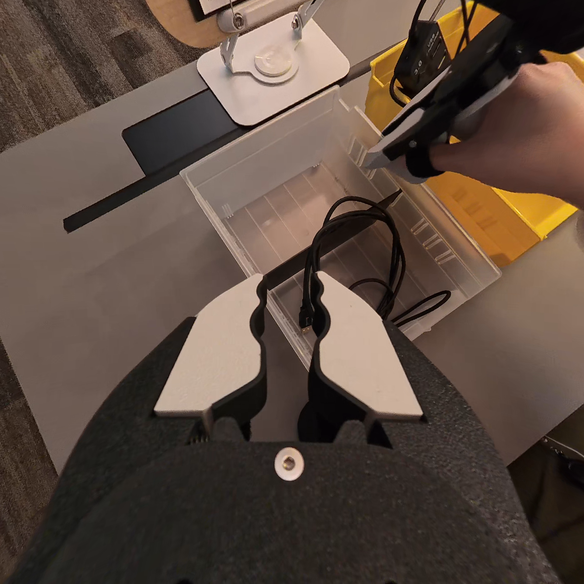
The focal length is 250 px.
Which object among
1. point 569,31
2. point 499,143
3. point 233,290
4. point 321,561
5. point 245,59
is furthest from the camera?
point 245,59

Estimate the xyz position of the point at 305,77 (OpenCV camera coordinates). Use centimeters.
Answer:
(2.3, -35.9, 41.1)

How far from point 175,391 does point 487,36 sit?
0.279m

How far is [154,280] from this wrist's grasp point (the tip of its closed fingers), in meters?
0.276

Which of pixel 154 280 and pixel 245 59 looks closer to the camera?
pixel 154 280

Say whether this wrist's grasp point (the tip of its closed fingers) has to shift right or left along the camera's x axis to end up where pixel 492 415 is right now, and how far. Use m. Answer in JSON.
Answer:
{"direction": "right", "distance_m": 0.256}

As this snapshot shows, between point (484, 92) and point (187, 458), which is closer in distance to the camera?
point (187, 458)

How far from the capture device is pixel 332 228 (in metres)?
0.264

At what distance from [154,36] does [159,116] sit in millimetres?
1574

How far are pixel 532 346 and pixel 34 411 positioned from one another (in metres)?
0.652

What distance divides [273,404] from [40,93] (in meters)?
2.005

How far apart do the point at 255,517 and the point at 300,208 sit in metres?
0.365

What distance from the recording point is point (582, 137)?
158mm

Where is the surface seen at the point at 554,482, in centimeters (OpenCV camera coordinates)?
(34.3, 24.9, 32.0)

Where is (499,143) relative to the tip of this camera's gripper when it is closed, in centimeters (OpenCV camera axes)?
(15.5, -10.2, 3.8)

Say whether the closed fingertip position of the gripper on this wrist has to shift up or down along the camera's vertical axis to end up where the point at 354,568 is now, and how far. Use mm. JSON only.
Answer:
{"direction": "down", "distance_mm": 51}

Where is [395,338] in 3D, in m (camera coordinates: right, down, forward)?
(0.036, 0.016, 0.086)

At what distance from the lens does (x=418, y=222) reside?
293 mm

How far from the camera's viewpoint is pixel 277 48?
41.2cm

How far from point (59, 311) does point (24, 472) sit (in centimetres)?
114.4

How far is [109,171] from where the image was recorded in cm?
37.7

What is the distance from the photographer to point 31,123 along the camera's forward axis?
4.090 feet

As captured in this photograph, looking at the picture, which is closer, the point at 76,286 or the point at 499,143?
the point at 499,143

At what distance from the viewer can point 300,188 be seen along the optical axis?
0.374 m

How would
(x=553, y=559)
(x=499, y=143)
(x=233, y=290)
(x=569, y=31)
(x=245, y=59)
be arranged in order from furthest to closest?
(x=245, y=59), (x=553, y=559), (x=499, y=143), (x=569, y=31), (x=233, y=290)

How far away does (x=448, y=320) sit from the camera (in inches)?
13.28

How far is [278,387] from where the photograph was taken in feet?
1.035
